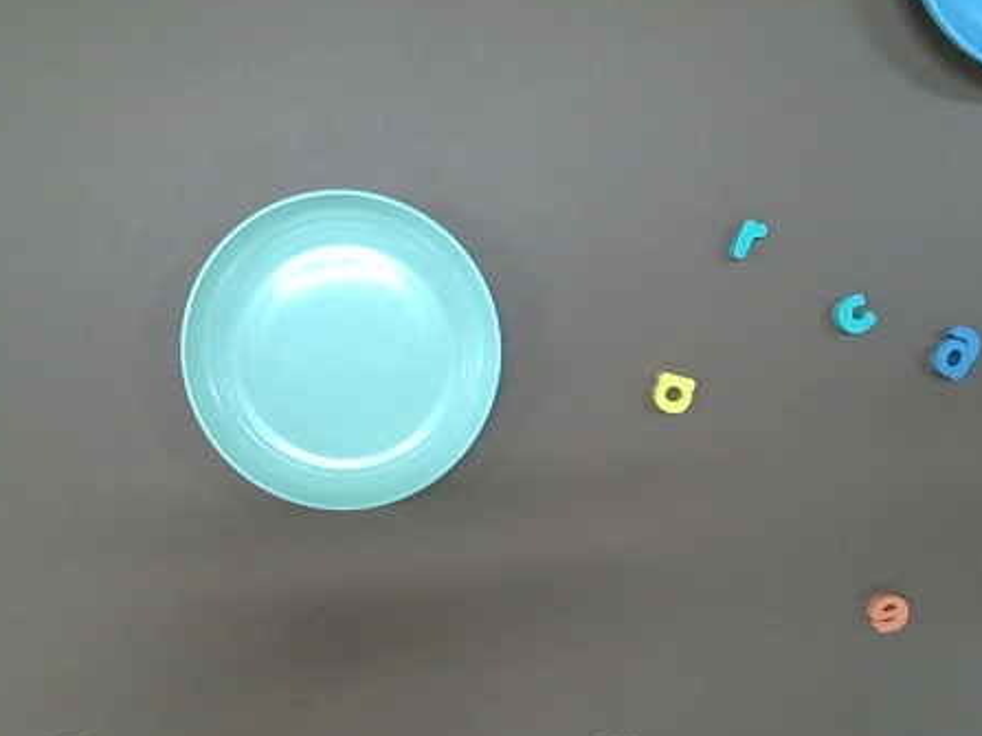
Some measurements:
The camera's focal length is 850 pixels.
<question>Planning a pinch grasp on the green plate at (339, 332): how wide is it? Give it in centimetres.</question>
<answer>19.7</answer>
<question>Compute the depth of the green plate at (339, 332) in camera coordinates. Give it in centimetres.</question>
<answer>54.4</answer>
